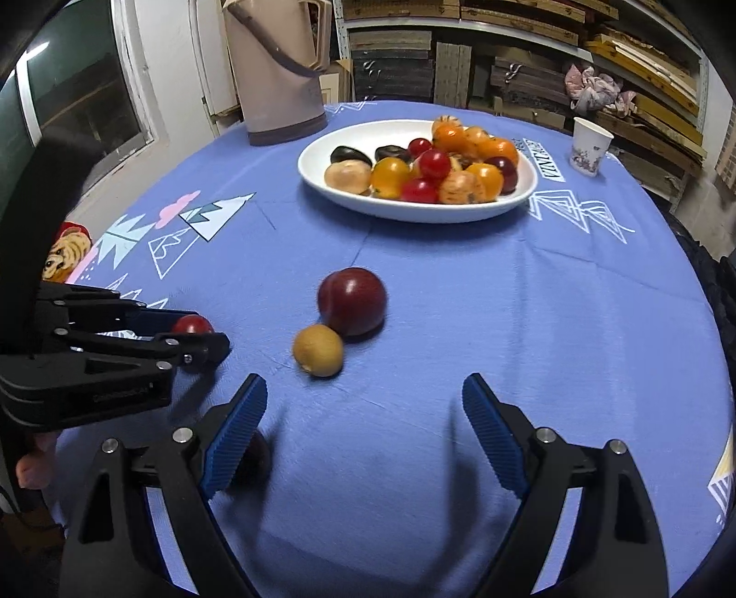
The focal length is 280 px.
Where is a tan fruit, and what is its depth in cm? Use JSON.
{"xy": [318, 345], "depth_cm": 14.5}
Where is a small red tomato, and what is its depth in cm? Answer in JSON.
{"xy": [435, 164], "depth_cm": 19.9}
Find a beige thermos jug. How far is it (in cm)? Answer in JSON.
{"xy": [267, 92], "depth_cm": 35.5}
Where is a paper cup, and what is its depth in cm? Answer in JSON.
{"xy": [581, 160], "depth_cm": 30.6}
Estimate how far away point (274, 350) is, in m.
0.171
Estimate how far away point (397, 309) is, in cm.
18.4
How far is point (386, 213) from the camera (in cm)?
20.9
